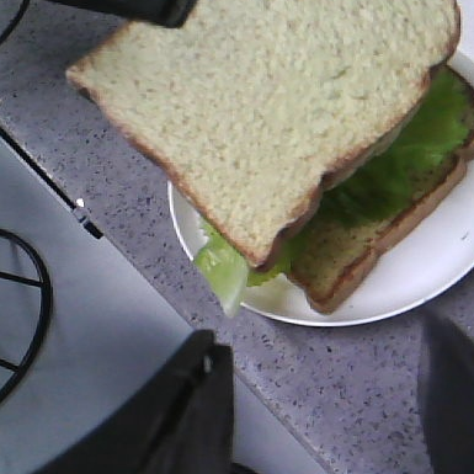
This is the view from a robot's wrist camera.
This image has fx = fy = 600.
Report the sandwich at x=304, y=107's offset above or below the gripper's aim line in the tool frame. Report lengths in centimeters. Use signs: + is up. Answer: 2.1
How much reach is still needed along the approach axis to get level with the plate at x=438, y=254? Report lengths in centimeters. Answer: 17.0
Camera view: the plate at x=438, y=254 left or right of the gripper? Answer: right
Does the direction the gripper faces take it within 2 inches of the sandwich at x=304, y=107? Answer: Yes.
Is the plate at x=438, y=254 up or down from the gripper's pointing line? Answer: down
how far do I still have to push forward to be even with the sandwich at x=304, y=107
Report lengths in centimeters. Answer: 14.9
